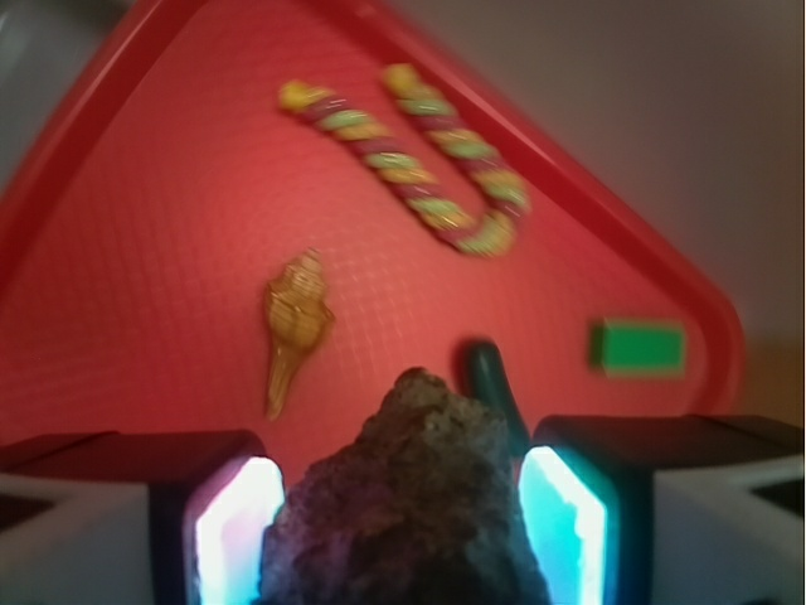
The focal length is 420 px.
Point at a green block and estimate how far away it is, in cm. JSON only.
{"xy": [627, 347], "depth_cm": 24.8}
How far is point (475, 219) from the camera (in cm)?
23.1
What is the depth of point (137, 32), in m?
0.180
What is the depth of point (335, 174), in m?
0.217
